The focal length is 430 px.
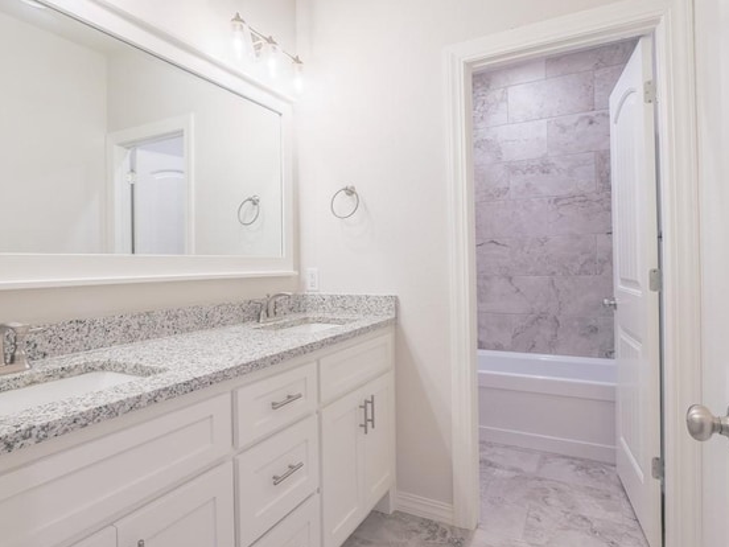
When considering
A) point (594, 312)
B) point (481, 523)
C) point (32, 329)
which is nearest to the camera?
point (32, 329)

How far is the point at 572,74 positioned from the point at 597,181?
2.61ft

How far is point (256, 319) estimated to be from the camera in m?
1.92

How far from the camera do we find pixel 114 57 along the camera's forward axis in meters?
1.39

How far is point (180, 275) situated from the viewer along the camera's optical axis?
5.22 feet

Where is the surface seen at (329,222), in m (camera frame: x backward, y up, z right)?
(-2.15, 0.25, -0.17)

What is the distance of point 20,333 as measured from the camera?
107 cm

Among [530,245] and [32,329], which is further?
[530,245]

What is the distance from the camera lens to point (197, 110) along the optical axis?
1702mm

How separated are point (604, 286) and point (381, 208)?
6.56ft

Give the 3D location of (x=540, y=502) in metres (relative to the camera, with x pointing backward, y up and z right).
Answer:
(-2.02, -1.05, 0.81)

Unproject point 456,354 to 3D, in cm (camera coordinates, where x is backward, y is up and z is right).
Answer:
(-186, -35, 39)

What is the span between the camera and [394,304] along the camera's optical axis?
1980 mm

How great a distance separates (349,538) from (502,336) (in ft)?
6.84

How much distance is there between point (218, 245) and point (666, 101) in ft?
5.78

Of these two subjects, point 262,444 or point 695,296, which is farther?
point 695,296

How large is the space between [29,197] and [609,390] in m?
2.72

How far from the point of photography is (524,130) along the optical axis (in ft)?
10.9

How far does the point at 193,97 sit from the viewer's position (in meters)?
1.68

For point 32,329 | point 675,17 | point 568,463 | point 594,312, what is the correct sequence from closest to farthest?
1. point 32,329
2. point 675,17
3. point 568,463
4. point 594,312

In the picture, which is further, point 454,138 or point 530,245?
point 530,245

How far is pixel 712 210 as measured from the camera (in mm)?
1415

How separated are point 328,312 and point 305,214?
1.68 ft
